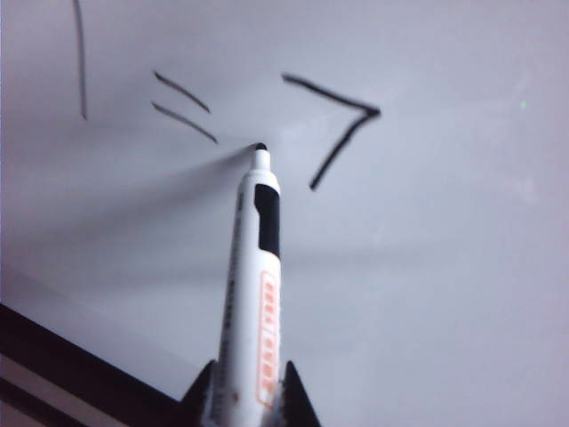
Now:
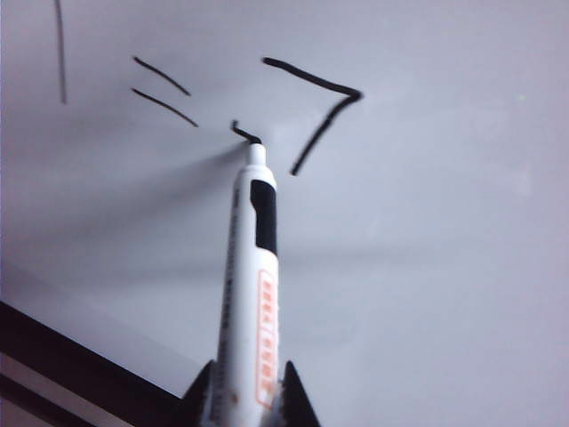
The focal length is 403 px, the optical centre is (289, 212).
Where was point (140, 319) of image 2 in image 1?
[147, 325]
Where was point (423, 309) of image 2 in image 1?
[432, 317]
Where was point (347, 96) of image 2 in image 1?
[365, 114]
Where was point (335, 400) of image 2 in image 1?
[341, 405]
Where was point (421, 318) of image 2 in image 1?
[430, 325]
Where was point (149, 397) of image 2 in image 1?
[153, 401]
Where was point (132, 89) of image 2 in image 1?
[154, 105]
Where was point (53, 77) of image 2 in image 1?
[72, 89]
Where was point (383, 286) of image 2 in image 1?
[393, 294]
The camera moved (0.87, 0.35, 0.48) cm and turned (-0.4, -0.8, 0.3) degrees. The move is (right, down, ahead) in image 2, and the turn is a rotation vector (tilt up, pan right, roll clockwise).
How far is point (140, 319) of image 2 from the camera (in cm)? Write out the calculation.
In image 1: (147, 325)
Lens distortion: small
Without the rotation = (147, 325) rotated by (0.4, 0.8, -0.3) degrees = (154, 322)
Disparity in x = 154 - 140 = 14 px
Pixels from centre = 154 - 289 = -135 px
Depth = (focal length × move right - pixels from centre × move ahead) / disparity = (403 × 0.87 - (-135) × 0.48) / 14 = (350.61 - (-64.8)) / 14 = 415.41 / 14 = 29.7 cm
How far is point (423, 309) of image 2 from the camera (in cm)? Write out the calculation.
In image 1: (432, 317)
Lens distortion: small
Without the rotation = (432, 317) rotated by (0.4, 0.8, -0.3) degrees = (439, 314)
Disparity in x = 439 - 423 = 16 px
Pixels from centre = 439 - 289 = 150 px
Depth = (focal length × move right - pixels from centre × move ahead) / disparity = (403 × 0.87 - 150 × 0.48) / 16 = (350.61 - 72) / 16 = 278.61 / 16 = 17.4 cm
